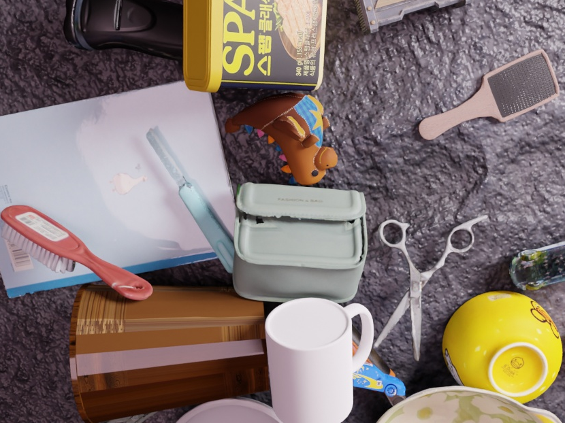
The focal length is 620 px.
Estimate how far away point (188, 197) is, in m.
0.60
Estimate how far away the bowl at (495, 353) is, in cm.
62.7
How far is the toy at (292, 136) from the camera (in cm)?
59.3
